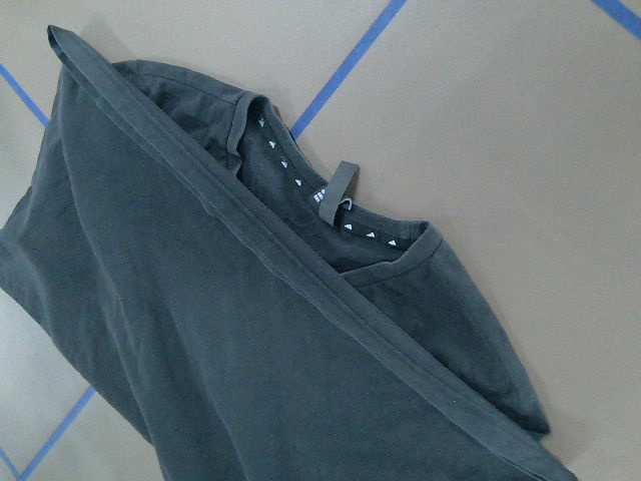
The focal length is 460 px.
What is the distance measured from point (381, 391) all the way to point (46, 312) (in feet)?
1.302

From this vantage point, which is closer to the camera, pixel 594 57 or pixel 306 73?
pixel 594 57

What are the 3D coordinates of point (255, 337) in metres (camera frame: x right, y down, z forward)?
(-0.060, 0.090, 0.425)

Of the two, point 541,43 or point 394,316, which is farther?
point 394,316

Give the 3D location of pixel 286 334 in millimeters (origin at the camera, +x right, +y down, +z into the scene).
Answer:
(-31, 85, 413)

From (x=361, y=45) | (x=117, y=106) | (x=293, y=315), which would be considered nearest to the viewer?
(x=361, y=45)

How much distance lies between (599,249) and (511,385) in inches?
4.61

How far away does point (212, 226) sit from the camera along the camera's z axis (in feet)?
1.416

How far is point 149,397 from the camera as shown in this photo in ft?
1.541

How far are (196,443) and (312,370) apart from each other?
0.508 ft

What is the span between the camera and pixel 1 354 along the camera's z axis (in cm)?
57.5

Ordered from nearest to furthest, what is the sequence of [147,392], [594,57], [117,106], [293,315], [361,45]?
1. [594,57]
2. [361,45]
3. [293,315]
4. [117,106]
5. [147,392]

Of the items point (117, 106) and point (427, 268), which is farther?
point (117, 106)

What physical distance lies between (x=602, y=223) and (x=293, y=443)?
0.309 metres

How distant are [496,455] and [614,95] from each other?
272mm

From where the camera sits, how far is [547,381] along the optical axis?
34.3cm

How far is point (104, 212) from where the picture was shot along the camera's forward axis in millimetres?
468

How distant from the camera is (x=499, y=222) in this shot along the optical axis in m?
0.342

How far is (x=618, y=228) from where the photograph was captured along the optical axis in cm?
31.5

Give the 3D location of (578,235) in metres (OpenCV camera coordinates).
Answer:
(0.180, -0.002, 0.325)

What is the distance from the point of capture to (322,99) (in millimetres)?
380

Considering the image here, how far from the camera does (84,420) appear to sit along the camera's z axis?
53.2cm

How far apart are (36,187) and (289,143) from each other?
1.031ft
